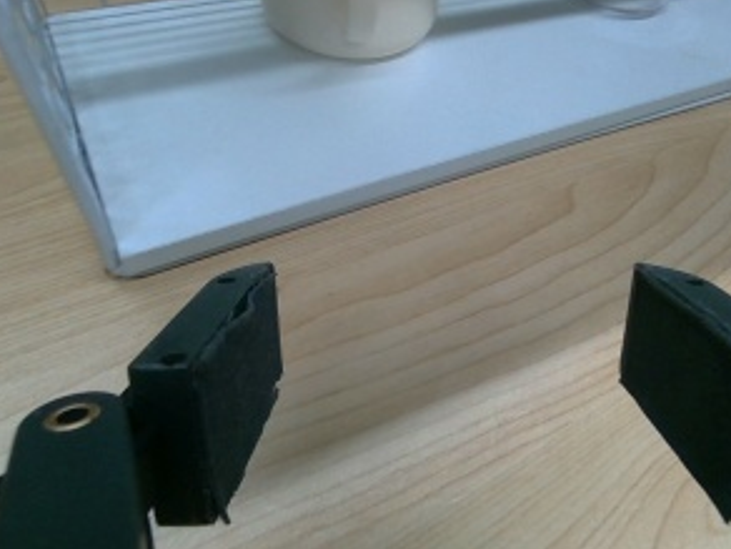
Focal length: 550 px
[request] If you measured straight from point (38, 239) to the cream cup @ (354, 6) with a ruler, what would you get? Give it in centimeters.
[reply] 15.0 cm
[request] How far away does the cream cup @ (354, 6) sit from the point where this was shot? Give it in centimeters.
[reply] 22.3 cm
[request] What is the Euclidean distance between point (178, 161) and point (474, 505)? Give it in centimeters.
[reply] 15.6 cm
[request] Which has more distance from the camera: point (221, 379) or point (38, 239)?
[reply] point (38, 239)
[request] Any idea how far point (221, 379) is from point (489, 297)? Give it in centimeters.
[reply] 13.8 cm
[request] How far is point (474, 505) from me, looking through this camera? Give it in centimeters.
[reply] 15.4 cm
